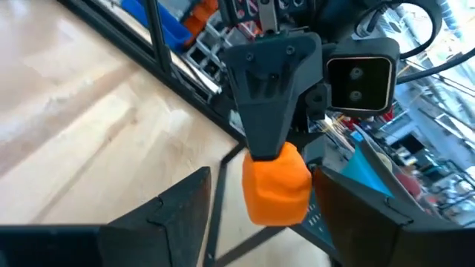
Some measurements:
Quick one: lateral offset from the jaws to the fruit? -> right: 6 mm
